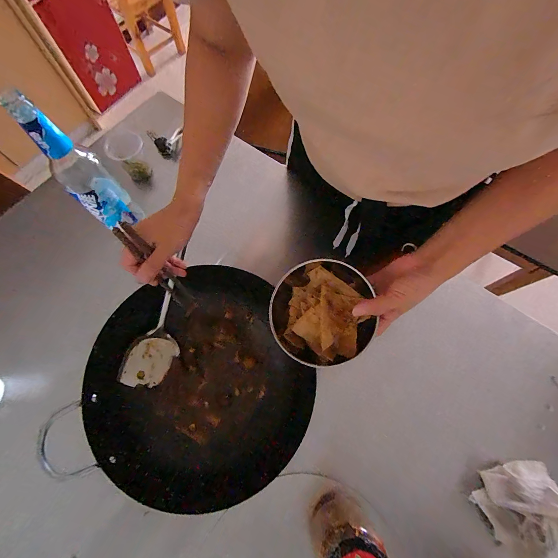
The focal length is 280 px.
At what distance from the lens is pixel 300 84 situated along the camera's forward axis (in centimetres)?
68.8

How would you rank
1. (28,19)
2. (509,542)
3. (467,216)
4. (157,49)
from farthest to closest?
(157,49) > (28,19) > (509,542) > (467,216)

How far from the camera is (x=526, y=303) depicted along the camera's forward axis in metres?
1.725

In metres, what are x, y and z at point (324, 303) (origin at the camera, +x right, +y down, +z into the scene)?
(0.060, 0.031, 0.372)

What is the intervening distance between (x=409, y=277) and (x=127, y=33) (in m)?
1.777

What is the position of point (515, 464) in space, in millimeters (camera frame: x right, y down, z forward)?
(365, 286, 440)

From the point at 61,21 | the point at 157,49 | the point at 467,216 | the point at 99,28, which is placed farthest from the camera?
the point at 157,49

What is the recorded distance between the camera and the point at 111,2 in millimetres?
1198

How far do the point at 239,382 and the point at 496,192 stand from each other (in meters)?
0.443

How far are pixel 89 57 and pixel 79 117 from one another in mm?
251

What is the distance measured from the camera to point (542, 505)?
14.13 inches

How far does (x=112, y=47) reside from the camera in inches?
52.30

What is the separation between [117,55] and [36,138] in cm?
145.2

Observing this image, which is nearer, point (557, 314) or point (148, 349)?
point (148, 349)

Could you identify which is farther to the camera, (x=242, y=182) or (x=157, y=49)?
(x=157, y=49)

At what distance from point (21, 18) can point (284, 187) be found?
1.098 metres

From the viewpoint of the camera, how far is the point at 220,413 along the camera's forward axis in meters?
0.471

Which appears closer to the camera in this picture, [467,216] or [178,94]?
[467,216]

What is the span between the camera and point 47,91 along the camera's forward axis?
1157 mm

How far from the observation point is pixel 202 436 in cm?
45.1

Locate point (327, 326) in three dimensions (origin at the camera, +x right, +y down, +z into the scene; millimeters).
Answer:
(63, 61, 364)

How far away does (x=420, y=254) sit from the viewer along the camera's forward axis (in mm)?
349

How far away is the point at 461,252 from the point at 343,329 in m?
0.163
